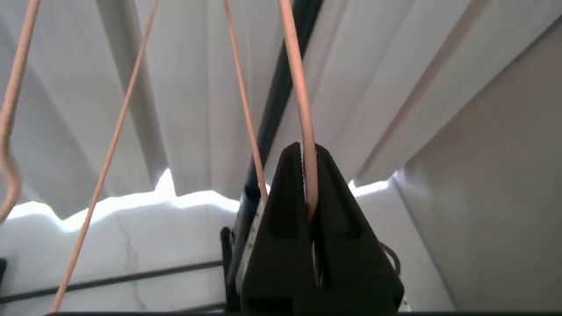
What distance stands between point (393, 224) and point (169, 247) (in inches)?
37.97

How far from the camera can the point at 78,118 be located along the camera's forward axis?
709 mm

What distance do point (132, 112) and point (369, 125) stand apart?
692 mm

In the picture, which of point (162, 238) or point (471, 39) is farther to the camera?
point (162, 238)

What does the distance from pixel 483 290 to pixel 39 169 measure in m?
1.549

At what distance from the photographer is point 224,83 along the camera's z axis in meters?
0.684

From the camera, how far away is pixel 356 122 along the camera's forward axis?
0.884m

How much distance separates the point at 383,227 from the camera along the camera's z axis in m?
1.277

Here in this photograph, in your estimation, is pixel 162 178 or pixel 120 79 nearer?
pixel 120 79

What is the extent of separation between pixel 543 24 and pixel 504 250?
2.390ft

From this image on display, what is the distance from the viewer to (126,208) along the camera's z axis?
1.068 meters

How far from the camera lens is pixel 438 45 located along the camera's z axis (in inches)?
26.89

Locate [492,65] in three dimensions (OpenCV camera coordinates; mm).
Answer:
(634, -276, 829)

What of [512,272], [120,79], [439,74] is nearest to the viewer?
[120,79]

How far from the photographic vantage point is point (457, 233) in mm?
1145

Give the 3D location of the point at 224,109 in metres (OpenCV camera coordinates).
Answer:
(-0.142, -0.130, 0.752)

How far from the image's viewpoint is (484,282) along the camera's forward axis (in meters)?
1.049

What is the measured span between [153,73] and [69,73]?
169mm

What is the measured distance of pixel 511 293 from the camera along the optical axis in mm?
966

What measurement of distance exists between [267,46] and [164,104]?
0.999 ft

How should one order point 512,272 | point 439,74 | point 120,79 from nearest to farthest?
point 120,79, point 439,74, point 512,272

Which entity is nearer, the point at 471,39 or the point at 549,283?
the point at 471,39

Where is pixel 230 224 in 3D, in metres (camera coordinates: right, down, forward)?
(-0.188, 0.259, 1.124)
